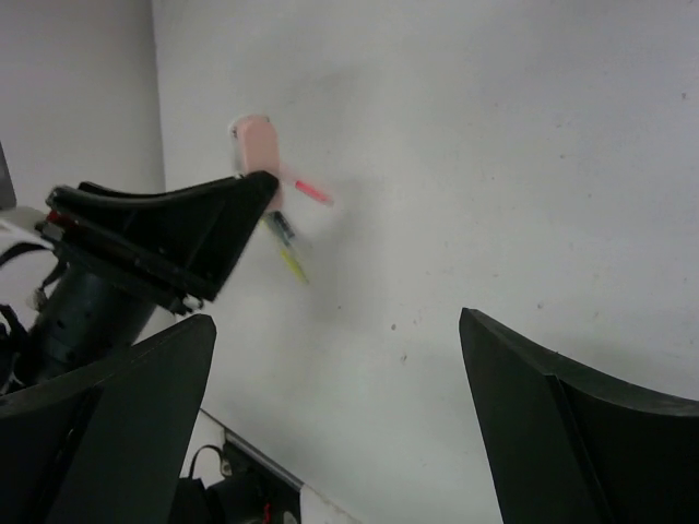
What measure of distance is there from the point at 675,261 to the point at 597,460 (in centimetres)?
19.2

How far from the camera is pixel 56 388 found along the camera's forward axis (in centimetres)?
8.4

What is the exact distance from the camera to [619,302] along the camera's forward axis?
0.232m

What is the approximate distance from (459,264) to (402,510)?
0.749 feet

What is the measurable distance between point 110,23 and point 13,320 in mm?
684

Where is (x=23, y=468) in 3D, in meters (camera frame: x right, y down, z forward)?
(-0.049, 0.031, 0.064)

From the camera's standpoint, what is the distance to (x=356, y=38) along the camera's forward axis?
36.1cm

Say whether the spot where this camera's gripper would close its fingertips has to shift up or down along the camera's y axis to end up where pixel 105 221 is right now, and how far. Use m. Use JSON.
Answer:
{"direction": "up", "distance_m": 0.043}

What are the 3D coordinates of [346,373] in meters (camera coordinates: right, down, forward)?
(-0.005, 0.104, 0.414)

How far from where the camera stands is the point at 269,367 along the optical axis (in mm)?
524

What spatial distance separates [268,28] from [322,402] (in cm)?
40.1

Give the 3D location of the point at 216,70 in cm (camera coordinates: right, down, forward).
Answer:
(-17.5, -25.2, 55.5)

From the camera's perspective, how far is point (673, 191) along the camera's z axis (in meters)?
0.210

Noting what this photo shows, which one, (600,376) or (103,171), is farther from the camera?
(103,171)

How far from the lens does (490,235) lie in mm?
287

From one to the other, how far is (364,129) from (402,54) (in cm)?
6.6

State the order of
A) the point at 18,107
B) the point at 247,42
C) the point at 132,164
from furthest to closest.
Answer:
the point at 132,164, the point at 18,107, the point at 247,42

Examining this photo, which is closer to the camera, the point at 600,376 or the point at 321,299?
the point at 600,376

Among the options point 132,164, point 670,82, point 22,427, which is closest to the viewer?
point 22,427

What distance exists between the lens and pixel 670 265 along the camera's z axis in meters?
0.213

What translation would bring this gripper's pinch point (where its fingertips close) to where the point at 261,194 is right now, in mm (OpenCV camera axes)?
(-50, -63, 118)

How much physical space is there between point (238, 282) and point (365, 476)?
285mm

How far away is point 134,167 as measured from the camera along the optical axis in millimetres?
745

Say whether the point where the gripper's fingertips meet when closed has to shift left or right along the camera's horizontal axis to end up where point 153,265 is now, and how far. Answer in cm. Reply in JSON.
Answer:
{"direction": "left", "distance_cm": 10.3}

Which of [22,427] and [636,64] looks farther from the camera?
[636,64]

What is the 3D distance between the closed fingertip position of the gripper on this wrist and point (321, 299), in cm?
28.5

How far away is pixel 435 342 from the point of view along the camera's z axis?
331 mm
